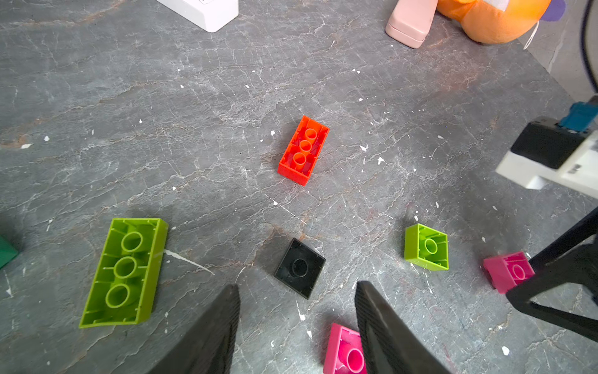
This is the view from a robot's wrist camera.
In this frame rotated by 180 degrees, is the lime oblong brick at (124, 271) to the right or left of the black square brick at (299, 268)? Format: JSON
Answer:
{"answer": "right"}
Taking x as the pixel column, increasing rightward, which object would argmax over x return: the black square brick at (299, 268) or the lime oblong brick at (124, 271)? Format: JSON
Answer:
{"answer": "the black square brick"}
